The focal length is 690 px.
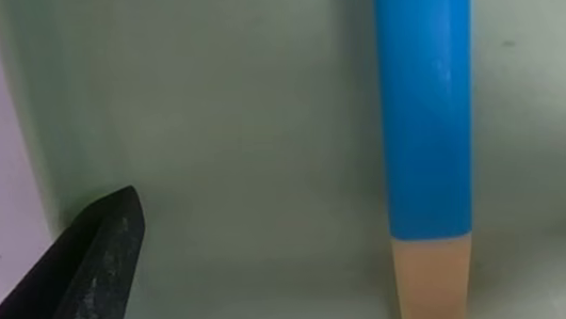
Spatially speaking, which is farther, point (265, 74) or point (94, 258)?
point (265, 74)

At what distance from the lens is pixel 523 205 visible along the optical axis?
0.410ft

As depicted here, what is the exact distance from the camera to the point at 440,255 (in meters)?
0.116

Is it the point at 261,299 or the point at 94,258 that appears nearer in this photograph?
the point at 94,258

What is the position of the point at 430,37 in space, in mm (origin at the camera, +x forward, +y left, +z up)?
(103, -22, 18)

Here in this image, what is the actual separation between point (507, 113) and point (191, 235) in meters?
0.063

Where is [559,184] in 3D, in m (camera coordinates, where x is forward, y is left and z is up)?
(0.123, -0.051, -0.004)

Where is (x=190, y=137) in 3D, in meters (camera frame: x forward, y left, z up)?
(0.128, 0.016, 0.004)

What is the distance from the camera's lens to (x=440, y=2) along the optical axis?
0.101 metres

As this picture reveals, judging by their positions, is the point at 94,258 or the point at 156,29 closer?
the point at 94,258

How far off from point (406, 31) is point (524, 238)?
4.9 cm

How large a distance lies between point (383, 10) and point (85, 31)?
0.175ft

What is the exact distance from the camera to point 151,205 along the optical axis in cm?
13.3

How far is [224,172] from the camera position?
12.9 centimetres

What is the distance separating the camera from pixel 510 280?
0.423 feet

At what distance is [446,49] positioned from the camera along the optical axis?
0.103m

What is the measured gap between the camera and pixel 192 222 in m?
0.133

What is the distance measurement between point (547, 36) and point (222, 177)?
0.206 ft

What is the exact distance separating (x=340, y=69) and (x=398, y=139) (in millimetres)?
20

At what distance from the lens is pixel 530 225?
0.413ft

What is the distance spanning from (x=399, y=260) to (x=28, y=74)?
74 mm
